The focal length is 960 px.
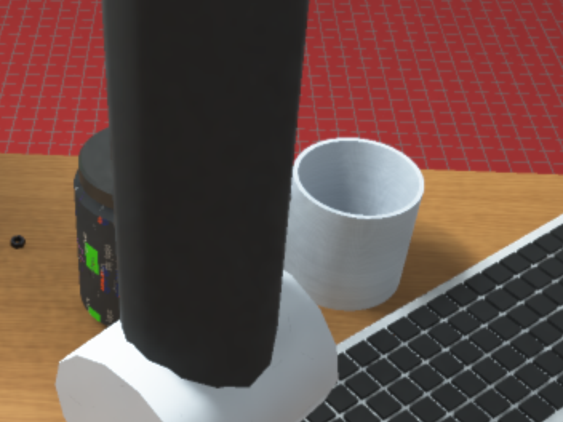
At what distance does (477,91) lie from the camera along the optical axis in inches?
84.58

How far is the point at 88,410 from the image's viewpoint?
40.3 centimetres

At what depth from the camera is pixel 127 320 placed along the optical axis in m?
0.376

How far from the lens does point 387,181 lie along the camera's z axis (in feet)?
2.290

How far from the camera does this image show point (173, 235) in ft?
1.085

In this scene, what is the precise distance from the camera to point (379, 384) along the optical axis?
60.9 cm

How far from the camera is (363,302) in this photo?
675mm

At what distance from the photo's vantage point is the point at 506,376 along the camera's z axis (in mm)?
626

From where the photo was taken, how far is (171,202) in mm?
322

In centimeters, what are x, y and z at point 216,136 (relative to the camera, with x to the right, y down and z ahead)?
(-2.1, -2.3, 30.5)
